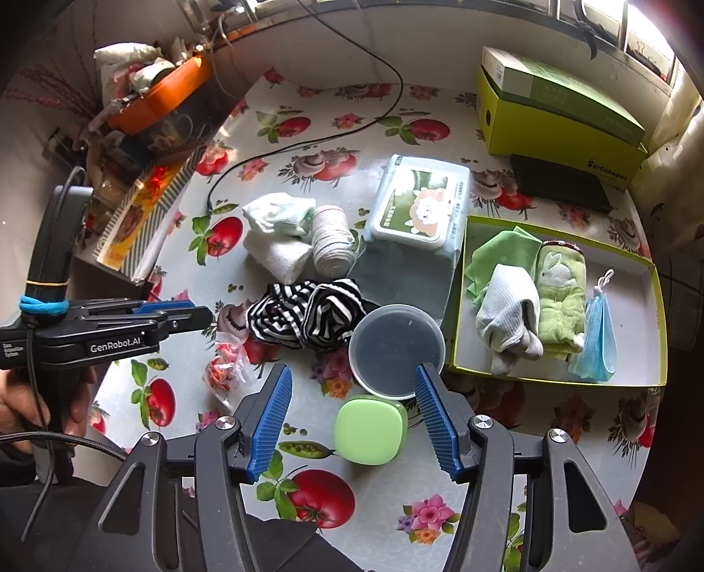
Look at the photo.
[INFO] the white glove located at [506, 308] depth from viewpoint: 177 mm
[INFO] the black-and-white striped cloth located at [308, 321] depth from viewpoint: 244 mm
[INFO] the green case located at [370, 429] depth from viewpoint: 172 mm
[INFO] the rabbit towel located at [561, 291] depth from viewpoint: 196 mm
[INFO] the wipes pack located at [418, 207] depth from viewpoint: 220 mm
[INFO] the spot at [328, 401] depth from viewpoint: 243 mm
